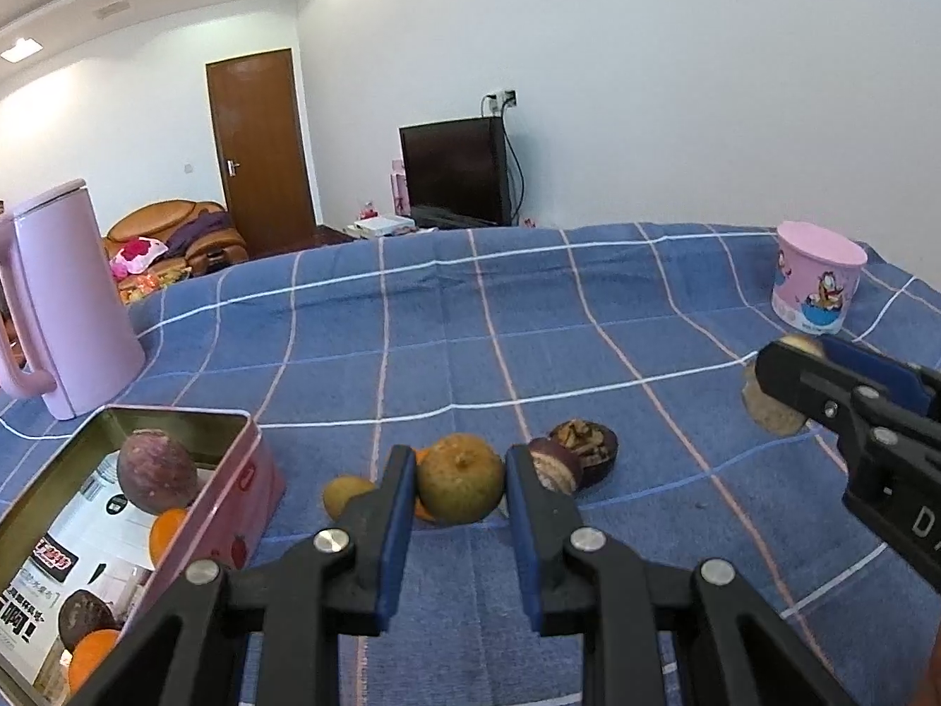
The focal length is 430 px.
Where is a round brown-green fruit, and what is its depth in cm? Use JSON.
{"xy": [462, 470], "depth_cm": 10.9}
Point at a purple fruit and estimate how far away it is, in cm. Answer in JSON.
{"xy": [156, 467], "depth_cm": 17.8}
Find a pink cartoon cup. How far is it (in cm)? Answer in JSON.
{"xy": [819, 262], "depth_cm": 27.3}
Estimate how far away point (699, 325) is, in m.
0.334
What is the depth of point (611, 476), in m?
0.207
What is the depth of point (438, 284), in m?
0.384
